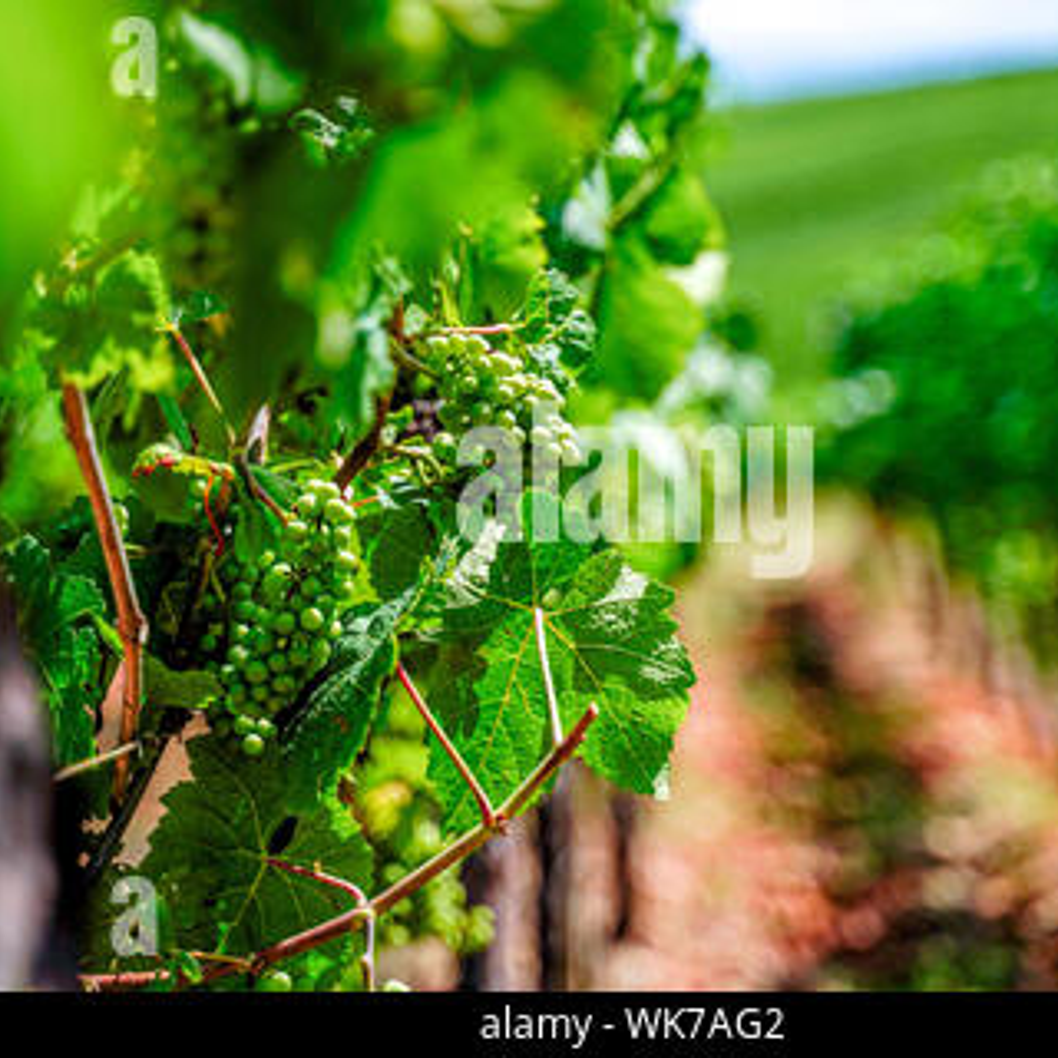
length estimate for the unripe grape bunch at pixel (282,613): 110 millimetres.
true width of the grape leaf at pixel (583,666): 115 millimetres.
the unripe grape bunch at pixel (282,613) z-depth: 675 millimetres.
